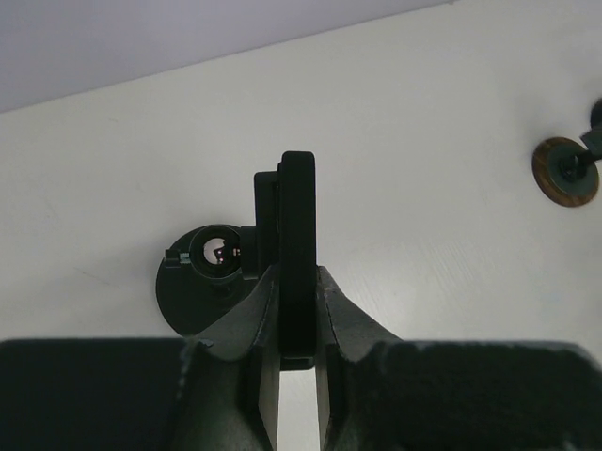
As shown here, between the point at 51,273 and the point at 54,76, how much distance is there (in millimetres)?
181

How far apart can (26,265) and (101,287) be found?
6.6 cm

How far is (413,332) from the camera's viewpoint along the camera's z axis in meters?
0.372

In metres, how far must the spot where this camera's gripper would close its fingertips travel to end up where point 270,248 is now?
0.040

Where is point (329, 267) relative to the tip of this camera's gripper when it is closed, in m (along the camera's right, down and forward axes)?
(0.028, 0.019, 0.222)

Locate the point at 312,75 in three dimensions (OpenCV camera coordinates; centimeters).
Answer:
(1.1, -17.9, 42.3)

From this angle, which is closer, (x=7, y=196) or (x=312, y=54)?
(x=7, y=196)

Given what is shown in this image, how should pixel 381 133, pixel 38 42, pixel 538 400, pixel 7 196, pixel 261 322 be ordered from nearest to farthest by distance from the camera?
pixel 538 400 < pixel 261 322 < pixel 38 42 < pixel 7 196 < pixel 381 133

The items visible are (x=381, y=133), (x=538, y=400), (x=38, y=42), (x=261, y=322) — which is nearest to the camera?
(x=538, y=400)

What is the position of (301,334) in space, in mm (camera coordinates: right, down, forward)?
(-1, 32, 117)

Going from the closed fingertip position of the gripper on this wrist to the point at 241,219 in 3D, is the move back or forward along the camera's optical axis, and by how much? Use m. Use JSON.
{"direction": "forward", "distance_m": 0.216}

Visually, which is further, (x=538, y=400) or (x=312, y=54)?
(x=312, y=54)

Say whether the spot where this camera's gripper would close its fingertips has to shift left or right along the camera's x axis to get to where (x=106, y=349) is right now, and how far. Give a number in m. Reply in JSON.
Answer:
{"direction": "left", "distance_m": 0.016}

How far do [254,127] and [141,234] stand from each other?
6.26 inches

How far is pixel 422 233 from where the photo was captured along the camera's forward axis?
15.80 inches

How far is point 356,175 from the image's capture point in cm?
40.3

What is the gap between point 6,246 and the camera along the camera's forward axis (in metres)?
0.320

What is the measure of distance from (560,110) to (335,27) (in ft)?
1.044

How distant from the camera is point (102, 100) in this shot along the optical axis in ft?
1.214

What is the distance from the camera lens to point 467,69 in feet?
1.547

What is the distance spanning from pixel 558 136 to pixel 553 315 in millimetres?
232

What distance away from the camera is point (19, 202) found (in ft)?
1.085

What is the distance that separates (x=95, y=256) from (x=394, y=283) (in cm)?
28.8

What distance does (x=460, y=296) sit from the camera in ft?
1.285

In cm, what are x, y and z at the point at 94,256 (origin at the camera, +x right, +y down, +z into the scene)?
(-18.9, 2.3, 33.1)

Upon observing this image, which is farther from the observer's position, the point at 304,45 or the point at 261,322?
the point at 304,45

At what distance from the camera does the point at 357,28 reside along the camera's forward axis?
45.3cm
